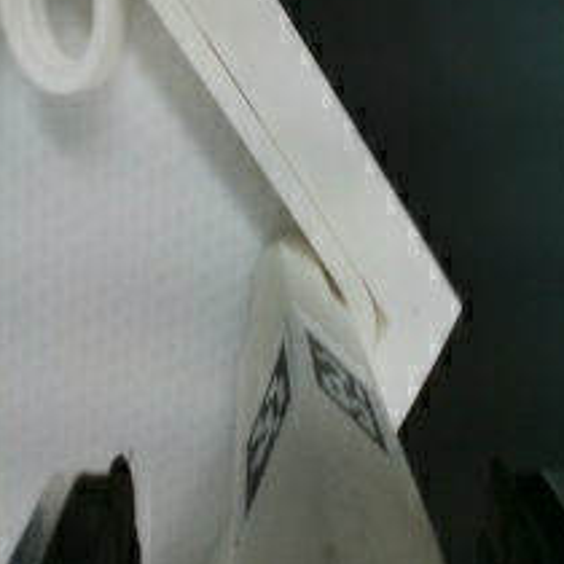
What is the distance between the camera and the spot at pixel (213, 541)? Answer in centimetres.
20.0 cm

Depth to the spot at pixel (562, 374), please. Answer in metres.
0.203 m

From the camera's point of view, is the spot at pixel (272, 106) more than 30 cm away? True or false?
false

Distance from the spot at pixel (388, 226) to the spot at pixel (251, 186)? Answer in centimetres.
5.6 cm

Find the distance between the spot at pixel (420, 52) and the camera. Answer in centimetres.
17.5 cm

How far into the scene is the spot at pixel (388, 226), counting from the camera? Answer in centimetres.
15.9 cm

